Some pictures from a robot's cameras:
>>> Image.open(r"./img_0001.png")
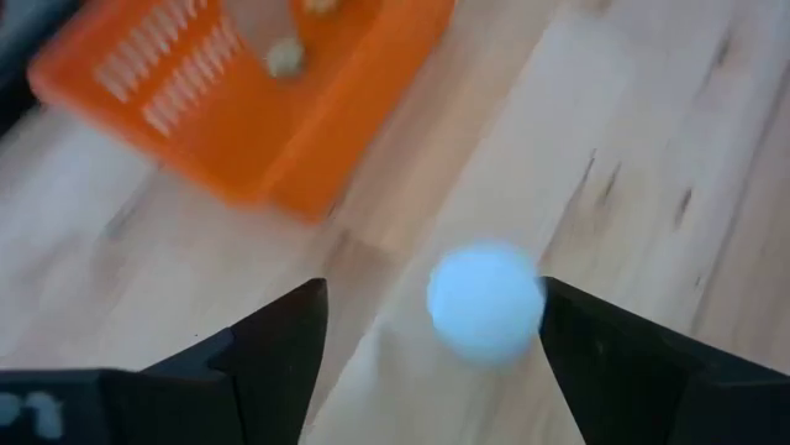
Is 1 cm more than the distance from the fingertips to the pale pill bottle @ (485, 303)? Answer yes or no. No
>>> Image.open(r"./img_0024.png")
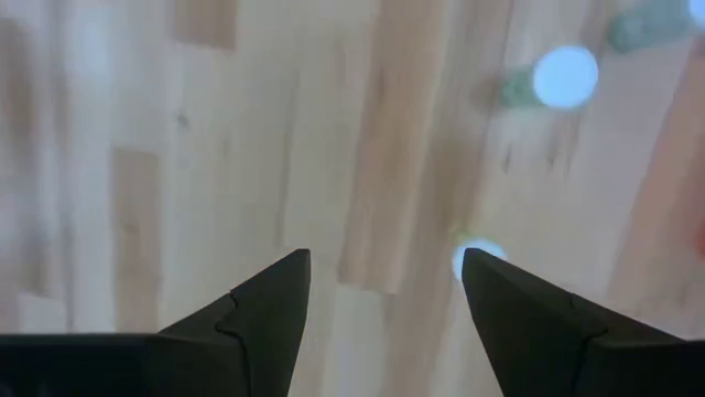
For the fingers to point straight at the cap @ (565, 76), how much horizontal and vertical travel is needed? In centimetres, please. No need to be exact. right by 8 and up by 5
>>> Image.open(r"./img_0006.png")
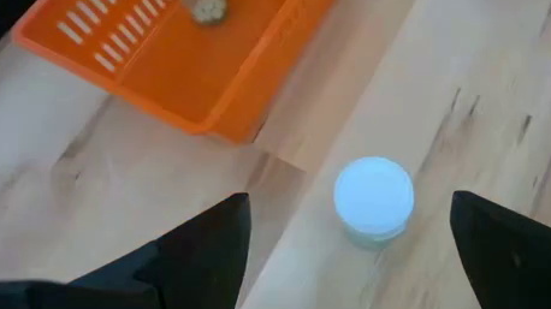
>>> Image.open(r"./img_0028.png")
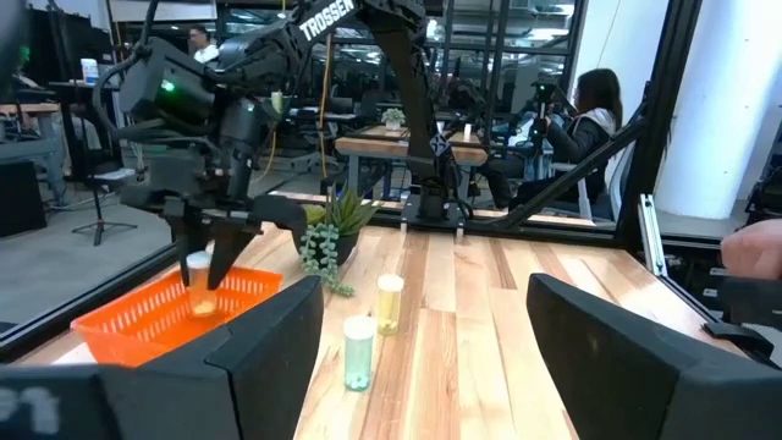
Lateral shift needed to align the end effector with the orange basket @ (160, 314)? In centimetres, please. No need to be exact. left by 25
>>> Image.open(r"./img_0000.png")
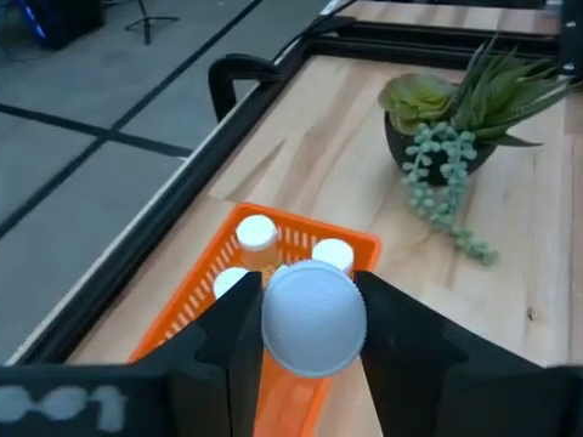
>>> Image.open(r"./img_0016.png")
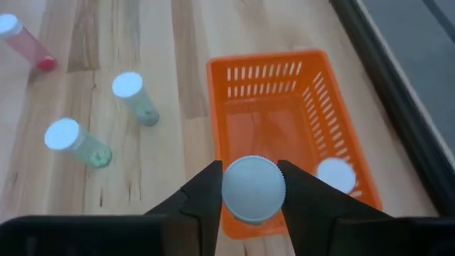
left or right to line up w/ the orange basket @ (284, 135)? right
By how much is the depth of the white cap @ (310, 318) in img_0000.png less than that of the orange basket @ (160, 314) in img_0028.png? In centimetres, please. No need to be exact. 31
